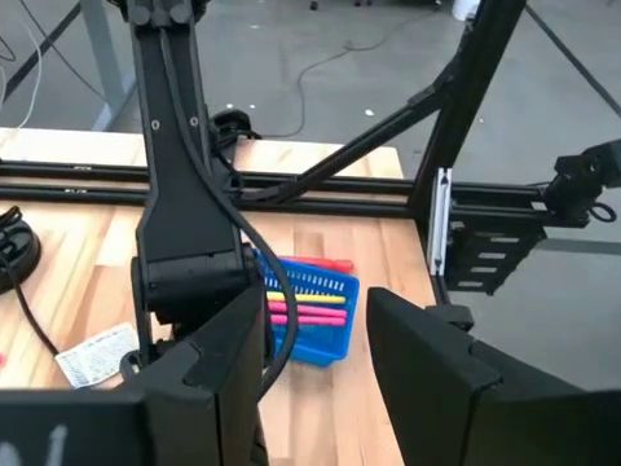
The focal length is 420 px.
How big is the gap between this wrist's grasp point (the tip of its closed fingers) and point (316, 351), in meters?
0.376

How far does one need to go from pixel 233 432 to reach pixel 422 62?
325.0cm

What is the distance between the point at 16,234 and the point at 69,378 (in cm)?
23.0

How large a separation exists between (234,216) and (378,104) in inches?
97.05

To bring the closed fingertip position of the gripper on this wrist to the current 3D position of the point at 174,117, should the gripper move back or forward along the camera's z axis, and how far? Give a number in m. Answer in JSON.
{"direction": "forward", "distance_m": 0.145}

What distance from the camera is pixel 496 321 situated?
5.235 feet

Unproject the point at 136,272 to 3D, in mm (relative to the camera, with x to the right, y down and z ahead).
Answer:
(-108, 24, 251)

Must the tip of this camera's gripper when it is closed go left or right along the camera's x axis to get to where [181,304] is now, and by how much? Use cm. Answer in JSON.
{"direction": "left", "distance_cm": 8.1}

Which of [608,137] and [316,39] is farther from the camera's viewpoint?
[316,39]

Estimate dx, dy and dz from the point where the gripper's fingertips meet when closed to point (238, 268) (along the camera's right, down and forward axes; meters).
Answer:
(-0.046, 0.002, 0.145)

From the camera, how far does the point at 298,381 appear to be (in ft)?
1.607

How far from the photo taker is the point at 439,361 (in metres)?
0.070

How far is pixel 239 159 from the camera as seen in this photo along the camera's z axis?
738mm

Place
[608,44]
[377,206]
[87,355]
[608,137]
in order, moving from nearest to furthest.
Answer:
[87,355], [377,206], [608,137], [608,44]

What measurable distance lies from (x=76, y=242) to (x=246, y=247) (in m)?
0.440

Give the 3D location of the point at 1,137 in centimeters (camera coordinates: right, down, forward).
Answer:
(-55.7, -17.2, 71.2)

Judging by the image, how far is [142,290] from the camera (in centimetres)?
24.7

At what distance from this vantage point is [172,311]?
0.254m

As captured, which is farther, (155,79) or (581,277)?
(581,277)

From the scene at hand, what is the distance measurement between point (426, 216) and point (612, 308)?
1.468 meters

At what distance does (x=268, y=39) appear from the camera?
2.991 metres

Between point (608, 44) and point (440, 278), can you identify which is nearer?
point (440, 278)

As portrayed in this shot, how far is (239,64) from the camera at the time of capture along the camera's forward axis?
2724 mm

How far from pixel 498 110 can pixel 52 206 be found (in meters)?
2.669

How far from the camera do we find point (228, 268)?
0.830 feet

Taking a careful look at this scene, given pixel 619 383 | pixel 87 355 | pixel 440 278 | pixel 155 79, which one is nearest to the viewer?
pixel 155 79

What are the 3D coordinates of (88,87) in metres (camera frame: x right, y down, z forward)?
(-1.251, -0.821, 2.268)
